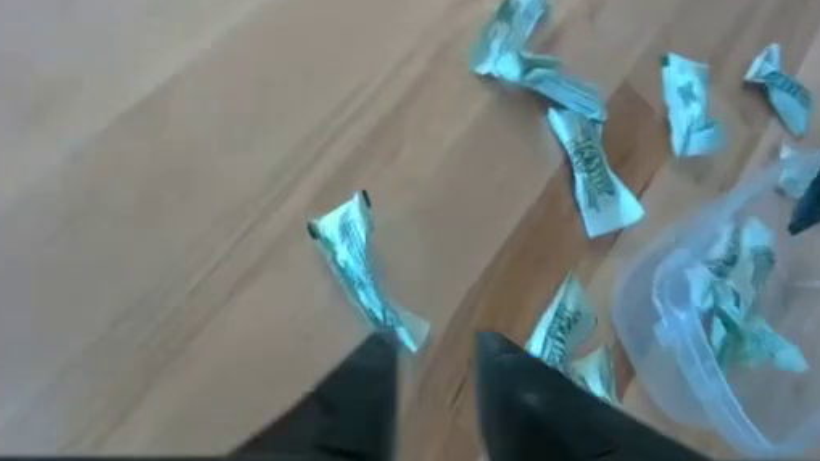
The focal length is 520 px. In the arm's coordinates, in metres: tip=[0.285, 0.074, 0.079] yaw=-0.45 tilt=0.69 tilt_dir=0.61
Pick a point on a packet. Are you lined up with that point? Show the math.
Packet: pixel (608, 203)
Spot straight below the gripper: (336, 373)
Offset right in the image ≈ 0.122 m
Offset up in the image ≈ 0.077 m
Image right, in the arm's axes = (cos(yaw), sin(yaw)) = (cos(-0.45), sin(-0.45)) = (0.900, -0.435)
Image up, in the arm's axes = (-sin(yaw), cos(yaw)) = (0.435, 0.900)
Move = offset right × image right + offset up × image up = 0.122 × (0.900, -0.435) + 0.077 × (0.435, 0.900) = (0.143, 0.016) m
Target = tip + move = (0.285, 0.074) + (0.143, 0.016) = (0.428, 0.090) m
Distance to move = √(0.143² + 0.016²) = 0.144 m
Lined up (within 0.02 m)? 0.144 ≥ 0.02, so no
